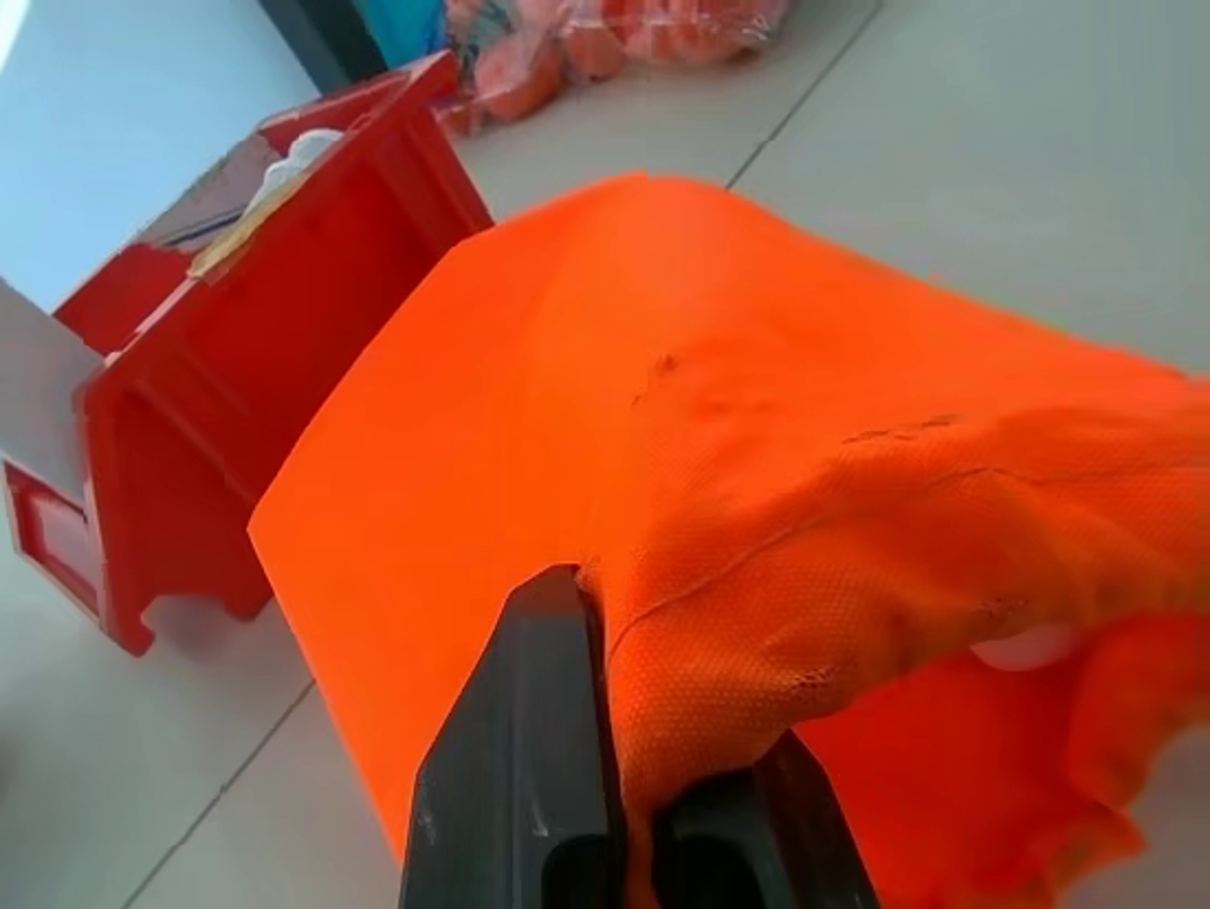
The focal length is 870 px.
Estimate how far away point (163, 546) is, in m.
0.240
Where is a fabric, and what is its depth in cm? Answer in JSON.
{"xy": [821, 474], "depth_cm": 6.8}
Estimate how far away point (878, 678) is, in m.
0.063
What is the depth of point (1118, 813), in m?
0.103
